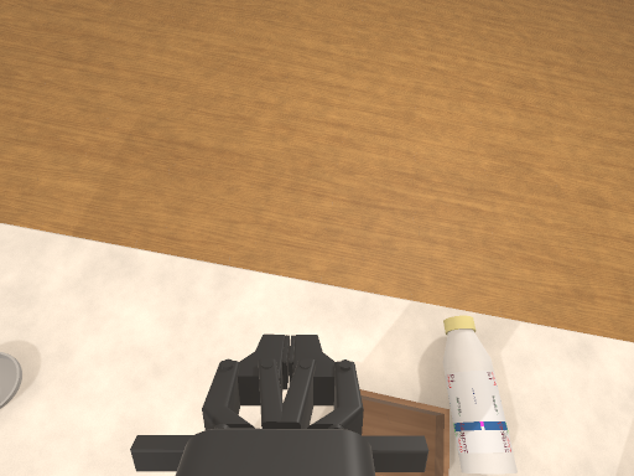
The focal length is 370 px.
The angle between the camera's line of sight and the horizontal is 60 deg.
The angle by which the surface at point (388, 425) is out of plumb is 90 deg.
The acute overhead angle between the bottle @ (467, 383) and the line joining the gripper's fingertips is 89 deg.
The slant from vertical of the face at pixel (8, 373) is 90 deg.
